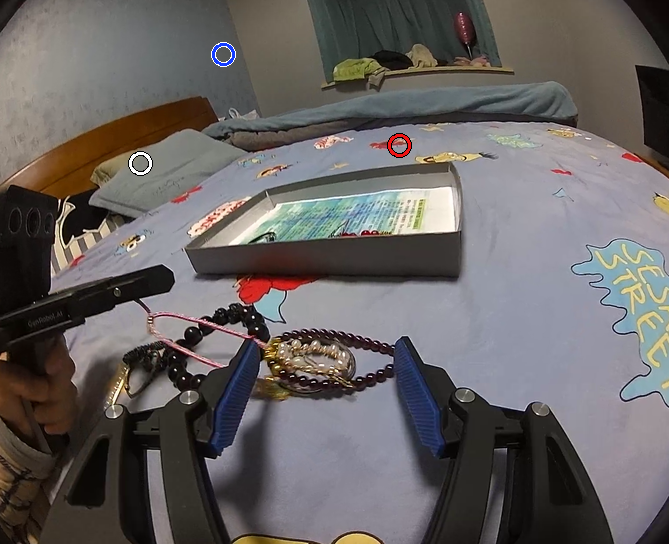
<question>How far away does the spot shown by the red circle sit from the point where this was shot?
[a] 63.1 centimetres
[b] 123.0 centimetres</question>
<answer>a</answer>
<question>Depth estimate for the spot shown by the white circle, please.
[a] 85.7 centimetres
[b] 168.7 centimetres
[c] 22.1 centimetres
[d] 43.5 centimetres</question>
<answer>a</answer>
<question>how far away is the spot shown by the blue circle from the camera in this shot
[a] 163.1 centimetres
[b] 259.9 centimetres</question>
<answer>a</answer>
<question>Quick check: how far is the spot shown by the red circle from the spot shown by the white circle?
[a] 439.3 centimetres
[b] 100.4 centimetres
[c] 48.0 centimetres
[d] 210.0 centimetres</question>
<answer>b</answer>
